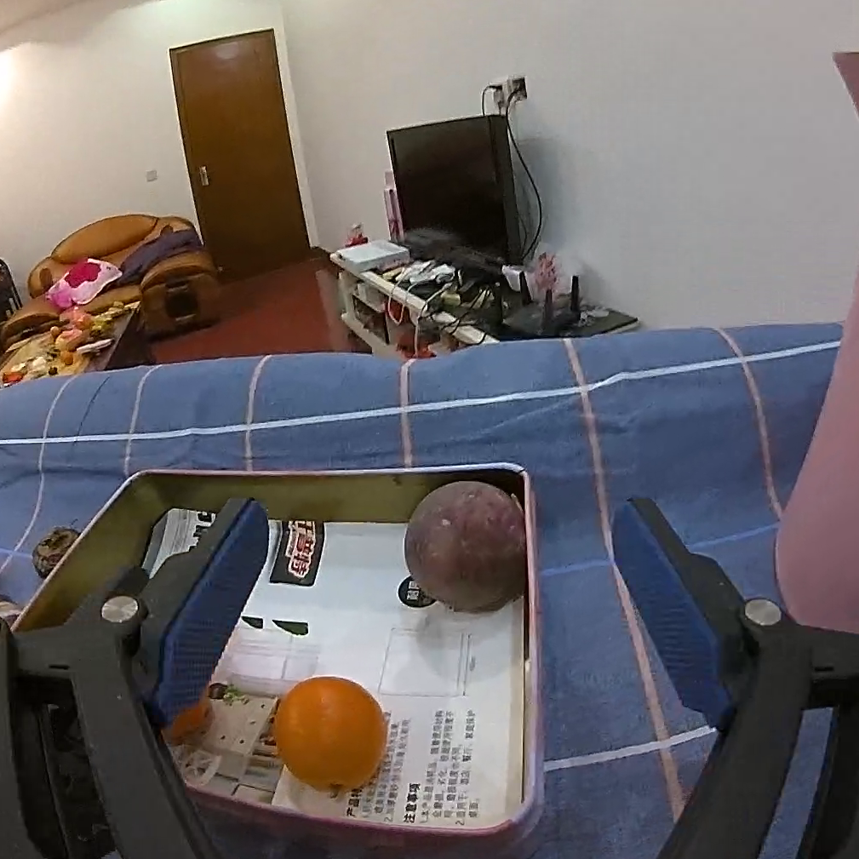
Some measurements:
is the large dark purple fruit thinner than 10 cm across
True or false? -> True.
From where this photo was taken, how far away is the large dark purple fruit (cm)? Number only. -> 18.5
